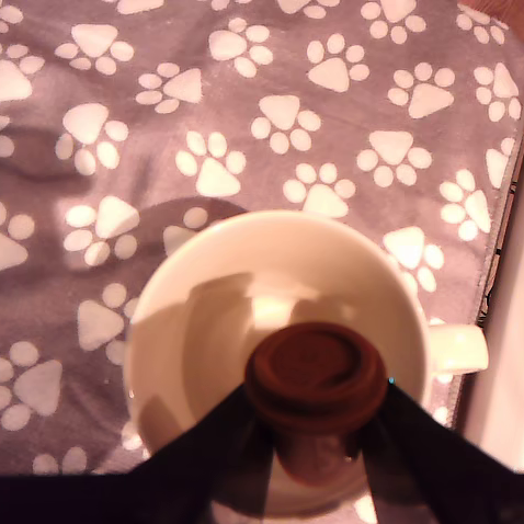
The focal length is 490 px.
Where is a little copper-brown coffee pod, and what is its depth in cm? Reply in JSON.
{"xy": [316, 384], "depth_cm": 9.7}
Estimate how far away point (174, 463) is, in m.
0.080
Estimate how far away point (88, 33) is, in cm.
23.8
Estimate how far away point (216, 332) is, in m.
0.182
